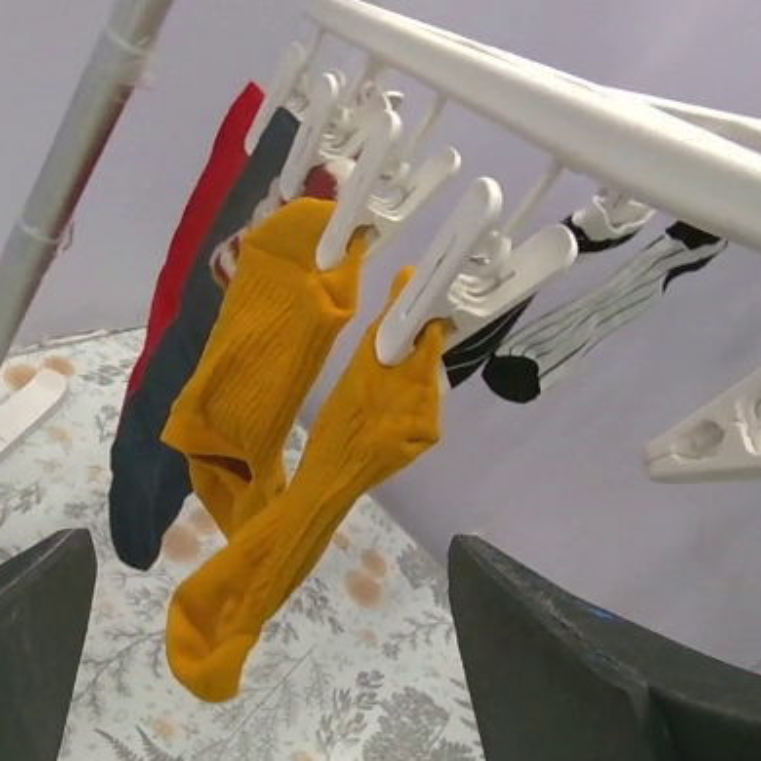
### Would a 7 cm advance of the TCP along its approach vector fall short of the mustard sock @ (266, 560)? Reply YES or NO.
NO

